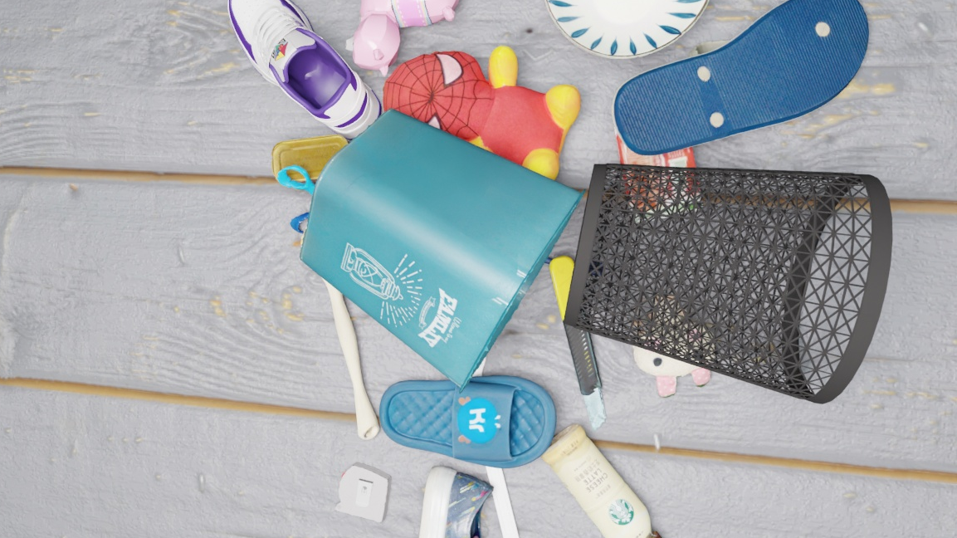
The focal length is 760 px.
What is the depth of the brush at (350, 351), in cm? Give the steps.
Edges: (336, 288), (370, 440)
Real size parallel to the image plane ≈ 18.3 cm
Size in the image = sqrt((370 - 336)^2 + (440 - 288)^2) = 156 px
Depth = focal length * real size / size in the image = 760 * 18.3 / 156 = 89.2 cm
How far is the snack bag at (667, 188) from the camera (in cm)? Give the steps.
Edges: (616, 132), (694, 206)
Real size parallel to the image plane ≈ 11.8 cm
Size in the image = sqrt((694 - 616)^2 + (206 - 132)^2) = 108 px
Depth = focal length * real size / size in the image = 760 * 11.8 / 108 = 83.0 cm
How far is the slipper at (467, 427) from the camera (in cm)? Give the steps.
Edges: (379, 420), (555, 420)
Real size parallel to the image plane ≈ 19.8 cm
Size in the image = 555 - 379 = 176 px
Depth = focal length * real size / size in the image = 760 * 19.8 / 176 = 85.5 cm
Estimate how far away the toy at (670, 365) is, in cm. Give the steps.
Edges: (659, 304), (710, 380)
Real size parallel to the image plane ≈ 9.9 cm
Size in the image = sqrt((710 - 659)^2 + (380 - 304)^2) = 92 px
Depth = focal length * real size / size in the image = 760 * 9.9 / 92 = 81.8 cm
